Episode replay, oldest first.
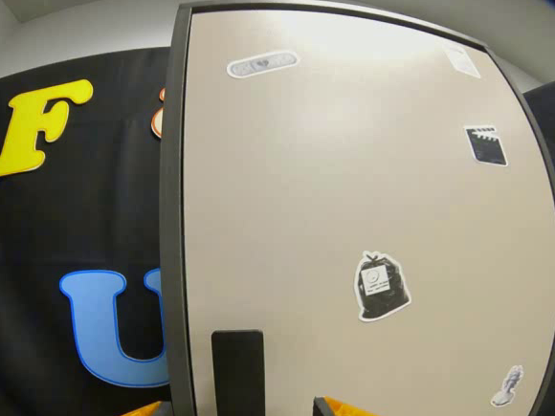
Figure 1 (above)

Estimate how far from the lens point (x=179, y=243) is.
approximately 7.7 in
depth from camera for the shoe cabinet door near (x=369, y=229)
approximately 8.1 in
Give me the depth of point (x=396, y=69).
approximately 9.7 in
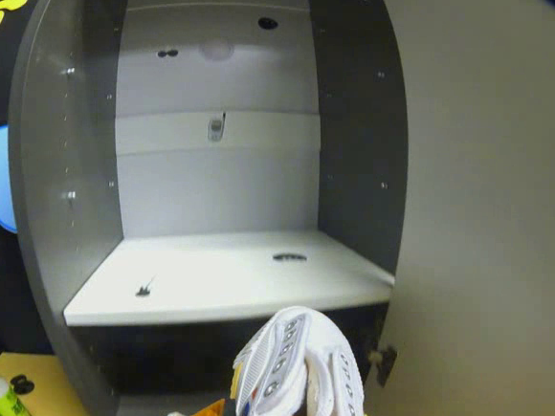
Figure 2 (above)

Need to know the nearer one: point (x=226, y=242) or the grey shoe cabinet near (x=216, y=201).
point (x=226, y=242)
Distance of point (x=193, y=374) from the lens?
approximately 14.0 in
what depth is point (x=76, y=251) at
approximately 10.5 in
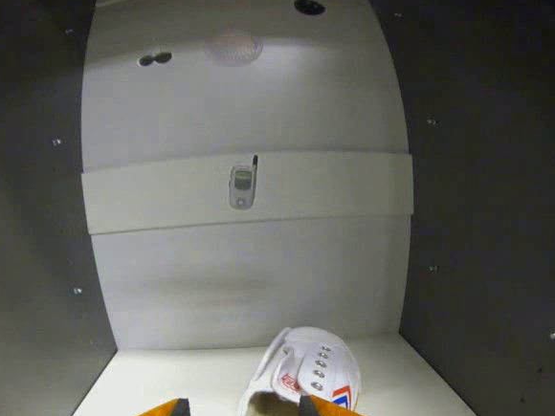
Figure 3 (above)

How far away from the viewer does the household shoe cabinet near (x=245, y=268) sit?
approximately 11.9 in
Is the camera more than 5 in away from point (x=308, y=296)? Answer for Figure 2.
yes
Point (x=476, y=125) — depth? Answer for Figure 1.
approximately 9.3 in
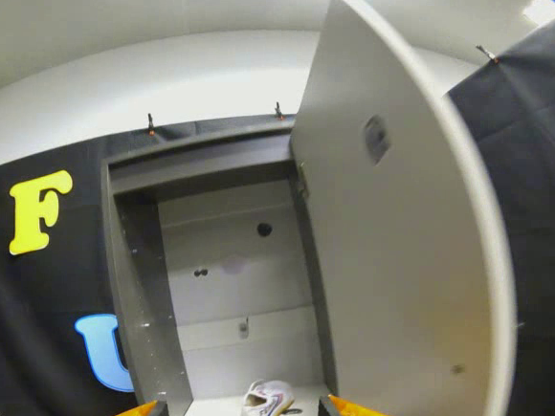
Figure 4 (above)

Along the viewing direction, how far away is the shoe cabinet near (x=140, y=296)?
approximately 19.9 in
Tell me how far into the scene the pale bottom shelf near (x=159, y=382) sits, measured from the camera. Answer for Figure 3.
approximately 9.2 in
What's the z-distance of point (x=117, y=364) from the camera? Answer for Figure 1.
approximately 19.0 in
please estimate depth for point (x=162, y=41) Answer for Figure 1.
approximately 30.3 in
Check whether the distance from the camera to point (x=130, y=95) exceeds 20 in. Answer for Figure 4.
yes
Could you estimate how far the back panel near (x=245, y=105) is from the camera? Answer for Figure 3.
approximately 11.4 in
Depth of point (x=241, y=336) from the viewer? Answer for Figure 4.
approximately 27.4 in
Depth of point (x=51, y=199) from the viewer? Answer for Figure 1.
approximately 21.8 in
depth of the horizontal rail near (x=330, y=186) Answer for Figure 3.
approximately 12.0 in
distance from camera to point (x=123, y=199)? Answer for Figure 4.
approximately 21.4 in
